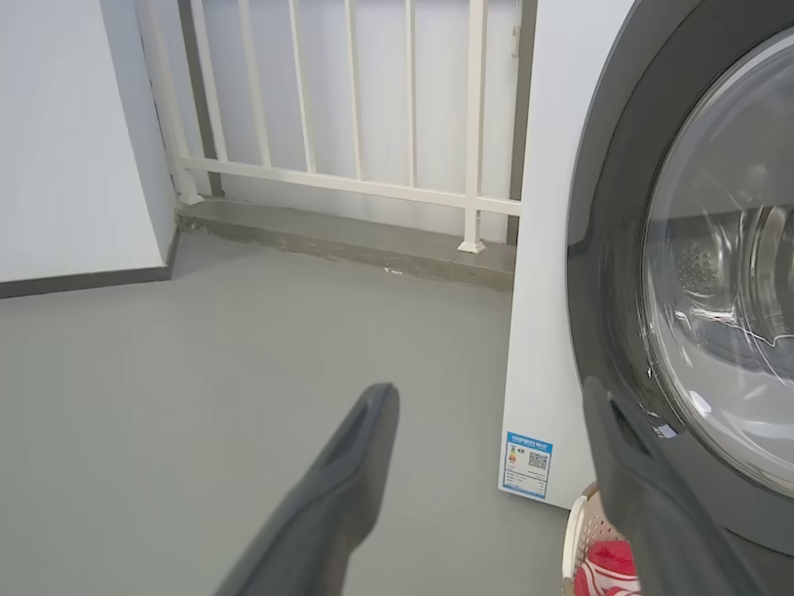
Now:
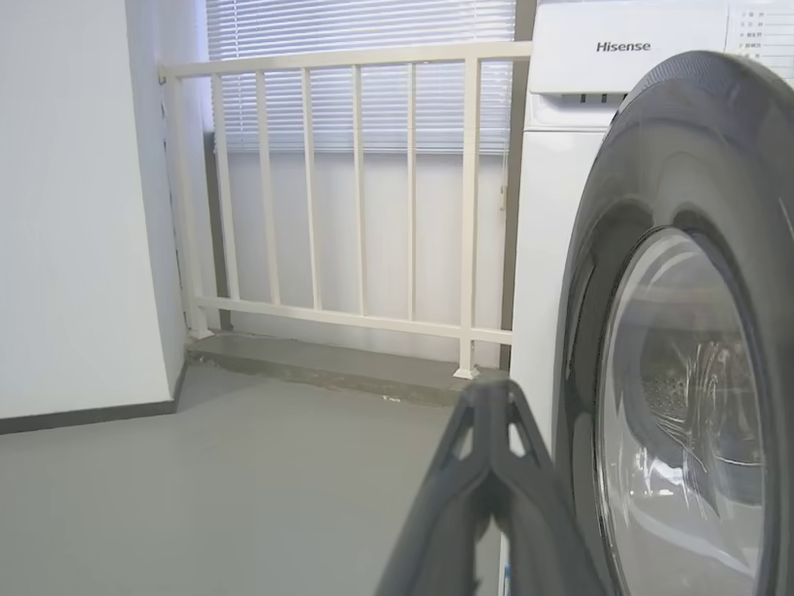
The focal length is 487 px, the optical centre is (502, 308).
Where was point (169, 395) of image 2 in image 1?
[161, 261]
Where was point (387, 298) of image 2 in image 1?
[385, 161]
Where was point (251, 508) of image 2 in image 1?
[252, 371]
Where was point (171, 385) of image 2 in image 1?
[163, 251]
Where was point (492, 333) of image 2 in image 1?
[500, 202]
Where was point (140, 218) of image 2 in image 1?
[107, 62]
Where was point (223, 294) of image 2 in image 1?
[210, 154]
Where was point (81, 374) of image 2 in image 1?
[67, 236]
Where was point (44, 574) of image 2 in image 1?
[47, 430]
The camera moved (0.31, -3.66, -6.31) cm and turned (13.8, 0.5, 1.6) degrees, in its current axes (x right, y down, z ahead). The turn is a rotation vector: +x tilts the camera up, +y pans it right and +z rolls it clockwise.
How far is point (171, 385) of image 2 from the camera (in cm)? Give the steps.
In image 1: (163, 251)
Lens distortion: small
Corrected for the turn = (163, 251) rotated by (-13.8, -0.5, -1.6) degrees = (156, 379)
Shift in x = 156 - 171 = -15 px
Pixels from centre = 156 - 502 = -346 px
Depth = (focal length · move right - pixels from centre · move ahead) / shift = (487 · 0.31 - (-346) · (-6.31)) / (-15) = (150.97 - 2183.26) / (-15) = -2032.29 / (-15) = 135.5 cm
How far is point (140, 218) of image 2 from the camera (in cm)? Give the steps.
In image 1: (107, 62)
Lens distortion: too large to triangulate
Estimated depth ≈ 121.6 cm
